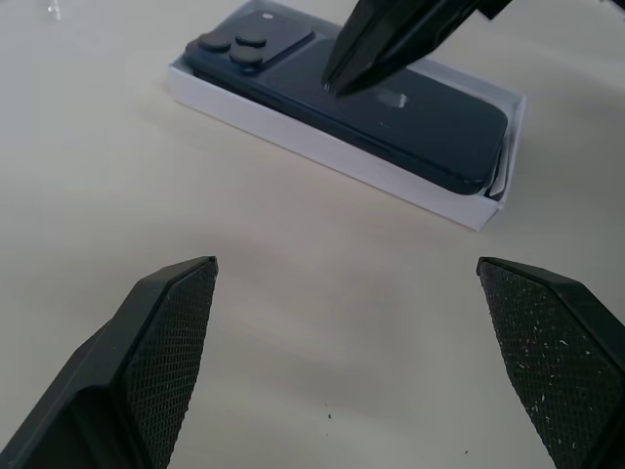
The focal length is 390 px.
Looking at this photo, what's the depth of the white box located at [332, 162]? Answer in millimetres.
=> 191 millimetres
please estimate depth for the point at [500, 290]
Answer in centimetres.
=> 9.2 centimetres
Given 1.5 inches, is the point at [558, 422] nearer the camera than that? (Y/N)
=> N
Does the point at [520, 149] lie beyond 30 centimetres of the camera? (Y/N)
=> N
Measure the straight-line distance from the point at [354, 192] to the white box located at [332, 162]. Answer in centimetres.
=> 1.9 centimetres
